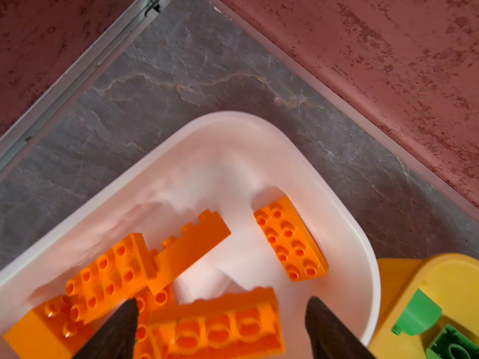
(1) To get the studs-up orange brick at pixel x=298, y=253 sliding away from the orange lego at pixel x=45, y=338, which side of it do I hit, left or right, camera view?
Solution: left
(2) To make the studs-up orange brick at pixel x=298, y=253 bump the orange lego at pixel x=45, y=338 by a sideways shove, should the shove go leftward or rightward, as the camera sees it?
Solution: leftward
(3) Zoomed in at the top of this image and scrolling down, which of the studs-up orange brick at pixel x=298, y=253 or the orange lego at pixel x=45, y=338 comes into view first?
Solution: the studs-up orange brick
